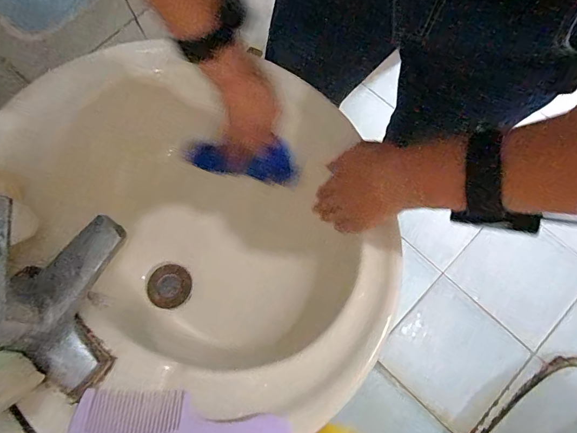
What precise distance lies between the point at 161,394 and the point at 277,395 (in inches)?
4.14

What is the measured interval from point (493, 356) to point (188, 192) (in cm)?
93.3

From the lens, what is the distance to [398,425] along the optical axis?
0.974 metres

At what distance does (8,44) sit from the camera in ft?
1.820

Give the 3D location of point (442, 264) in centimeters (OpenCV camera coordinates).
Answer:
(44.0, 13.8, 112.7)

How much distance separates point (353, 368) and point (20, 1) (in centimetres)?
52.4

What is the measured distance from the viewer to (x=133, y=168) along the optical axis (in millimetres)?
531

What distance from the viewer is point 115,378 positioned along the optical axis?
0.366 meters

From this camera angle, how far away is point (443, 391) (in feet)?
3.349

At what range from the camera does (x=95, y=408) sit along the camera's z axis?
34.7cm

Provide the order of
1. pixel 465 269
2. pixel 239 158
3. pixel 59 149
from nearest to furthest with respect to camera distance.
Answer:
1. pixel 59 149
2. pixel 239 158
3. pixel 465 269

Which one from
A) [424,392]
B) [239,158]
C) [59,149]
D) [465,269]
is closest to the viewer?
[59,149]

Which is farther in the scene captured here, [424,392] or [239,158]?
[424,392]

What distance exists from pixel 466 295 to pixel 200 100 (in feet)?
2.989

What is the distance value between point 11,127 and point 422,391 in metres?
1.031

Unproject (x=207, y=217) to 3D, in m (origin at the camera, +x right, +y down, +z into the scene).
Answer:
(-0.116, 0.001, 0.565)

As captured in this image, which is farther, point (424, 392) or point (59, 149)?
point (424, 392)

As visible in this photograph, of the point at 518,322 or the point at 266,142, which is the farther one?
the point at 518,322

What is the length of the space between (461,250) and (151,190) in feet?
2.989

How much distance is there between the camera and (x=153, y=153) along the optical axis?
539mm

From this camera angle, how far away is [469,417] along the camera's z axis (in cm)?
100.0

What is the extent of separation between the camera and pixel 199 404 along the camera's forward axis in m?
0.352

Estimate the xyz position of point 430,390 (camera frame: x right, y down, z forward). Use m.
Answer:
(0.367, 0.450, 1.019)
